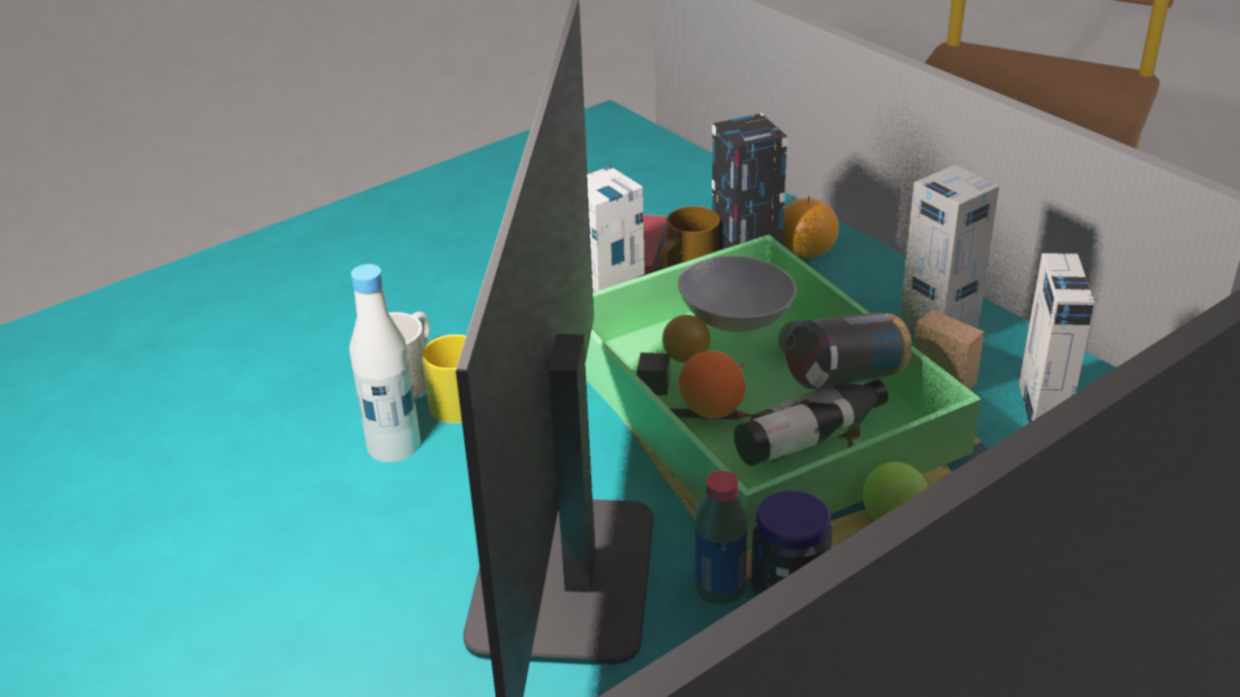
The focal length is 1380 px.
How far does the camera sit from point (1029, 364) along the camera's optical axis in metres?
1.562

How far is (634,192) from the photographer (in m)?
1.639

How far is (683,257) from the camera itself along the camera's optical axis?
5.852 ft

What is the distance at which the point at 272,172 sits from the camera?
11.242 feet

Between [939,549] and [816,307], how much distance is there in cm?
97.0

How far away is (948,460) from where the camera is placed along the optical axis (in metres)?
1.502

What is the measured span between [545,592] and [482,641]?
83 millimetres

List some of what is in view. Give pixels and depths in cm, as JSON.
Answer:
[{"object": "ball", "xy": [685, 337], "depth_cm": 157.8}, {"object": "bottle", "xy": [790, 430], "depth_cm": 142.2}]

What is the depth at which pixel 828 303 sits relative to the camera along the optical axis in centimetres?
167.0

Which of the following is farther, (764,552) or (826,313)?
(826,313)

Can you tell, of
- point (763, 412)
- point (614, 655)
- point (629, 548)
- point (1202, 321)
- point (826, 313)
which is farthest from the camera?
point (826, 313)

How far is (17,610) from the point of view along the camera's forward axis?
4.477 ft

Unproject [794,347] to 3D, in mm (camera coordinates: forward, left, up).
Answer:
(1496, -190, 2)

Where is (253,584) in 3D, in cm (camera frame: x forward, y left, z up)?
(138.5, 36.8, -23.7)

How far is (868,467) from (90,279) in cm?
217.1

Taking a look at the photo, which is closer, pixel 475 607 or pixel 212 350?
pixel 475 607

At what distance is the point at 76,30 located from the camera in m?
4.210

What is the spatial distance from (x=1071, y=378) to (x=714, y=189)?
52.9 cm
